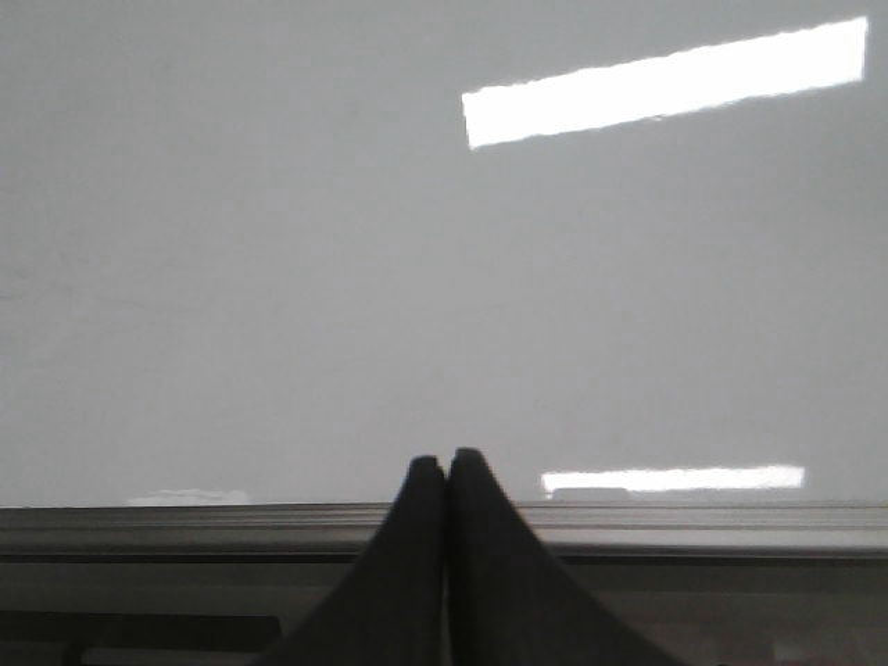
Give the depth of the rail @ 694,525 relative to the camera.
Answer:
27.5cm
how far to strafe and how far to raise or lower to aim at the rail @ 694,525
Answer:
9.9cm right; 10.3cm down
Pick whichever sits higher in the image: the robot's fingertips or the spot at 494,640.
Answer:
the robot's fingertips
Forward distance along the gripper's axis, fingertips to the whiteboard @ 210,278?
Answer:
24.1cm
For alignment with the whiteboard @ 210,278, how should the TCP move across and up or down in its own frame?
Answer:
12.1cm left; 3.3cm down
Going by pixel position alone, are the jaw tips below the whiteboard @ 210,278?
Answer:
yes
